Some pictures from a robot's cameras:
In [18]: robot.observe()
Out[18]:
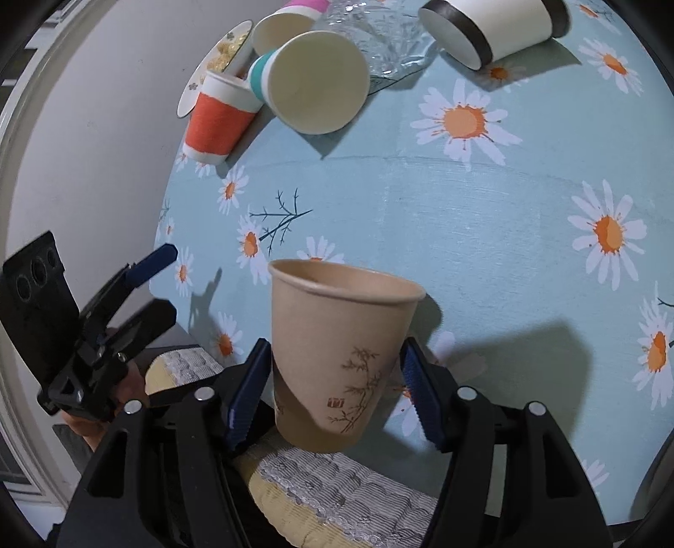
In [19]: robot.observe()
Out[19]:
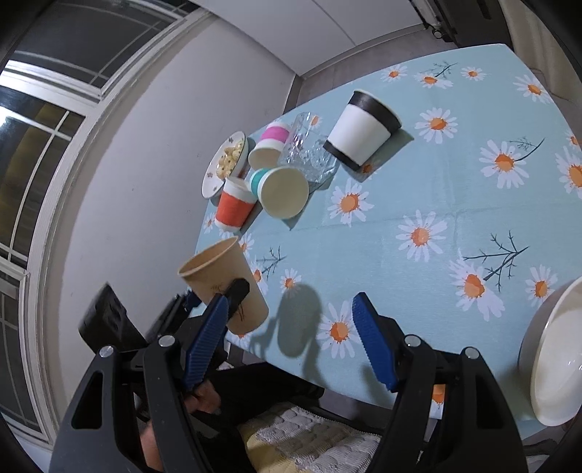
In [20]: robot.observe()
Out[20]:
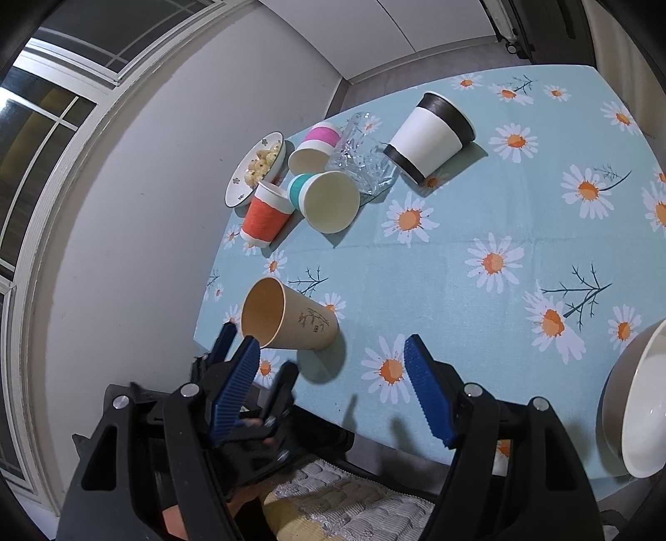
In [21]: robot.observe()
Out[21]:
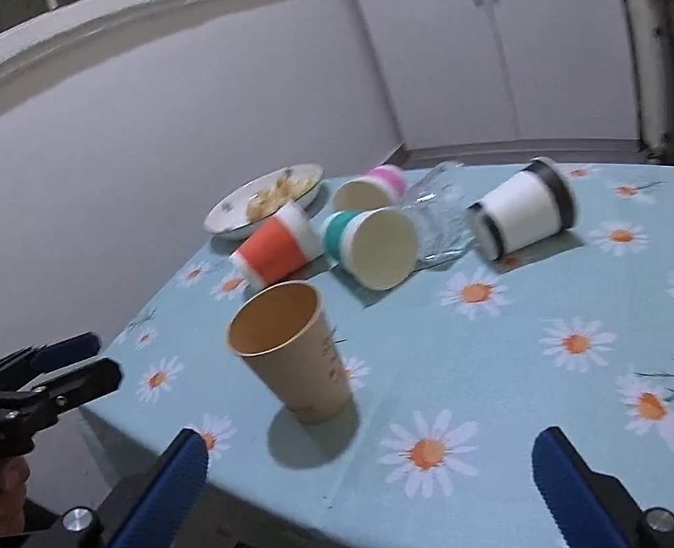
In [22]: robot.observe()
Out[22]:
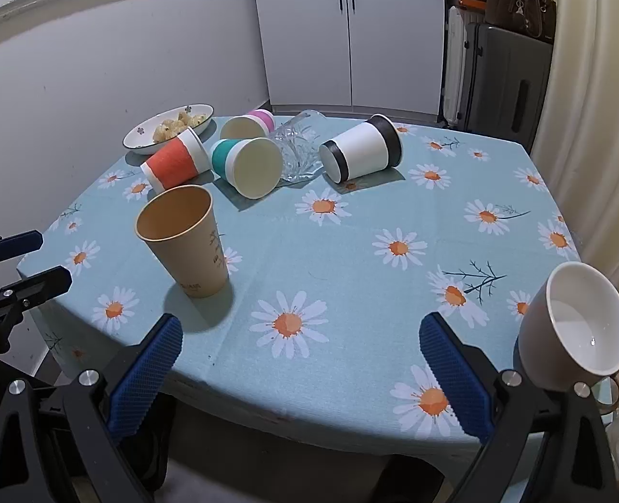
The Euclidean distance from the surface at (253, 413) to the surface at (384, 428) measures 0.101 metres.
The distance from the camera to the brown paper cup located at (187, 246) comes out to 0.213 metres.
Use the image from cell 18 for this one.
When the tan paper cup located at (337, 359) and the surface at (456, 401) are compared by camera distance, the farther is the tan paper cup located at (337, 359).
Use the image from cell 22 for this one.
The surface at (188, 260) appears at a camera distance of 0.224 metres.
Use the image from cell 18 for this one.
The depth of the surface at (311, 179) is 0.180 metres.
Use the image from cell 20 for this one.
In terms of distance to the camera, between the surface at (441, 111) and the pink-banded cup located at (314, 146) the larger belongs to the pink-banded cup located at (314, 146).
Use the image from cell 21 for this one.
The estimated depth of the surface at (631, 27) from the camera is 1.005 metres.
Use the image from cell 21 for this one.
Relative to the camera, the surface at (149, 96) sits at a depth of 0.831 metres.
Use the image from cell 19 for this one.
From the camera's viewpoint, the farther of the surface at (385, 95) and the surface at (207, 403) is the surface at (385, 95).
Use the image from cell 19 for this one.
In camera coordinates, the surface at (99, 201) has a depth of 0.576 metres.
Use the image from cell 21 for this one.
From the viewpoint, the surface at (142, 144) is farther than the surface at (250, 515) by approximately 0.574 metres.
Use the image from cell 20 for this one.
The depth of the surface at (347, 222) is 0.315 metres.
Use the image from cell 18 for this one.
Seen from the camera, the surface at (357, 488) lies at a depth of 0.322 metres.
